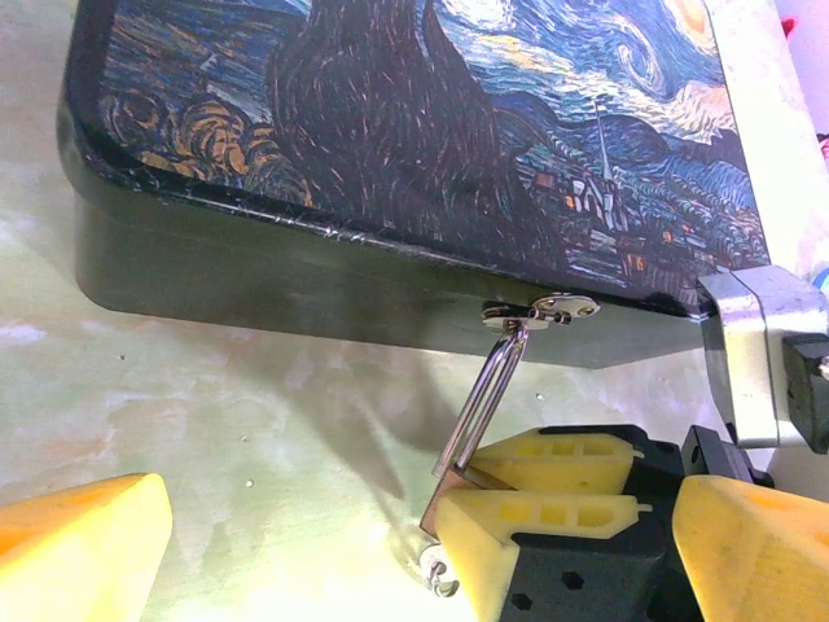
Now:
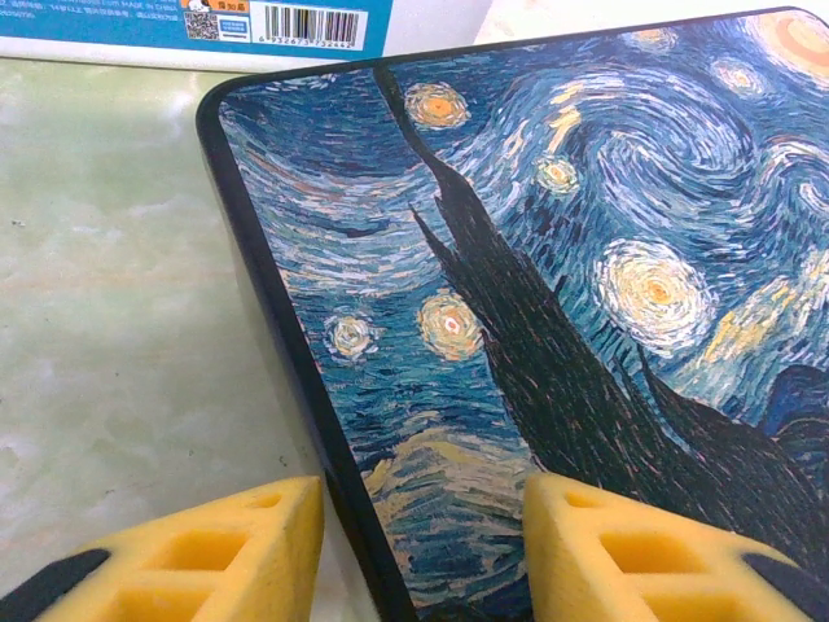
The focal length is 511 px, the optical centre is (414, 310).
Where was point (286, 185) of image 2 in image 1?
out of view
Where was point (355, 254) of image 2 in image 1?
out of view
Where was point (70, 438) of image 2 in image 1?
out of view
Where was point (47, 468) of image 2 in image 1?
out of view
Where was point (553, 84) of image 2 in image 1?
out of view
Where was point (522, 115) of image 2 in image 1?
out of view
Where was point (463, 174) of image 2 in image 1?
out of view
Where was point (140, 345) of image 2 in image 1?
out of view
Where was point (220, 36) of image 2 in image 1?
out of view
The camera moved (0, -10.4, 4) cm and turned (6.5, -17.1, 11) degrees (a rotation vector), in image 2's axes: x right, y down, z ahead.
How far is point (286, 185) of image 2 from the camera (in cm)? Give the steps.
In image 1: out of view, so can't triangulate
Depth ≈ 11.2 cm
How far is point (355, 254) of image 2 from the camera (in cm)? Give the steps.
In image 1: out of view, so can't triangulate
Depth ≈ 10.8 cm
